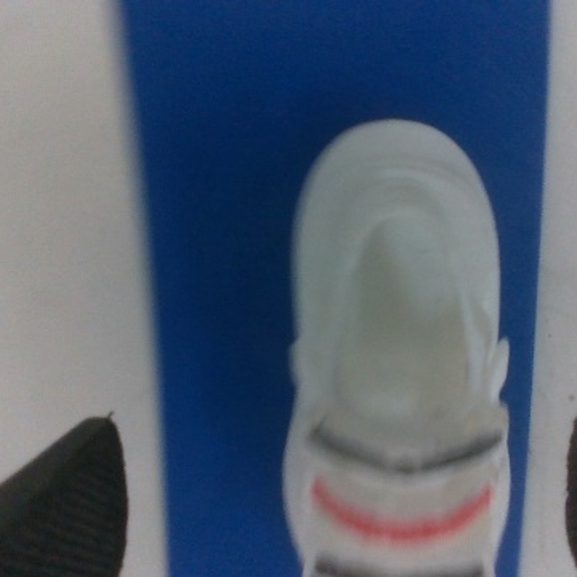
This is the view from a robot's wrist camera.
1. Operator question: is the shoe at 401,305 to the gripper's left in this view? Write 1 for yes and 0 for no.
0
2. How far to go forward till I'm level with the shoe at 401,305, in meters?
0.053 m
